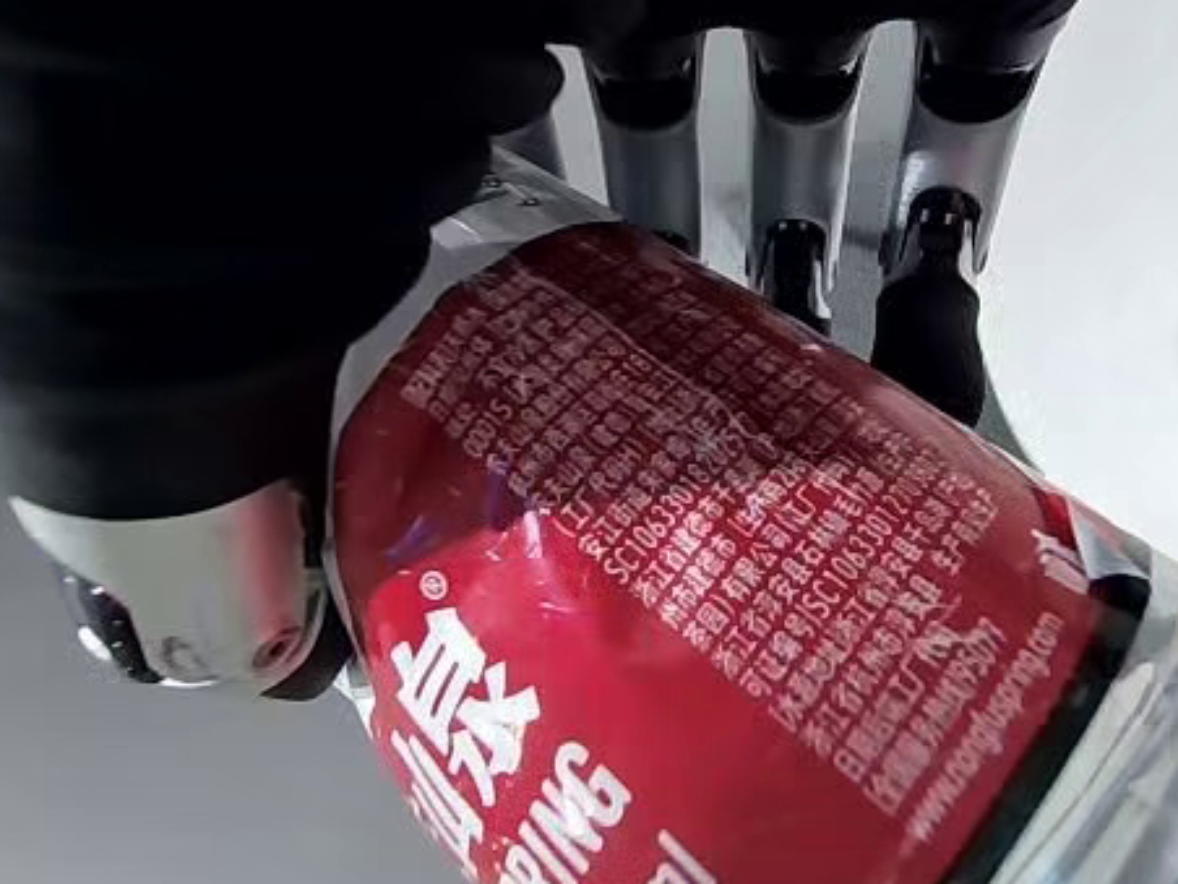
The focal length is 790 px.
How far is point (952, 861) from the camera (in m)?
0.07
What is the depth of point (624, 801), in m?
0.07
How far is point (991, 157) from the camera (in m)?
0.12
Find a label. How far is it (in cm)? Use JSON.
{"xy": [720, 627], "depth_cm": 7.3}
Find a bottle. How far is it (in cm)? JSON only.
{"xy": [783, 705], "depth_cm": 7.1}
